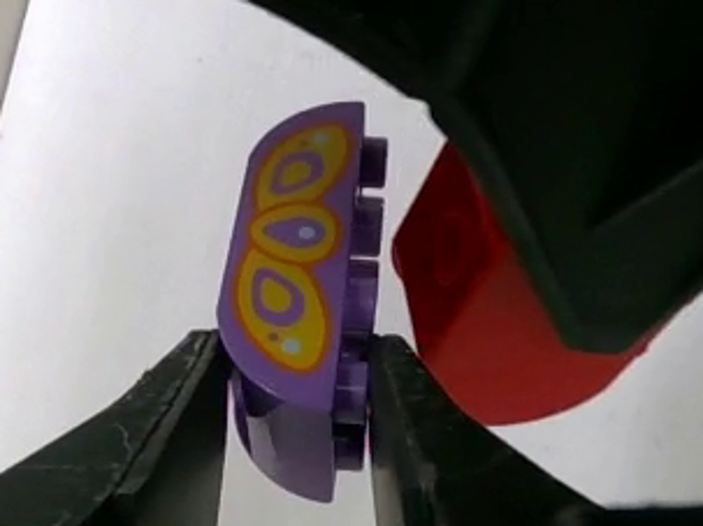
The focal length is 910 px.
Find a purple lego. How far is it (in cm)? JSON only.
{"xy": [300, 297], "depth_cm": 13.5}
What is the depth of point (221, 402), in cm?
13.6
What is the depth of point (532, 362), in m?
0.158
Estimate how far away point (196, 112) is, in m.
0.487
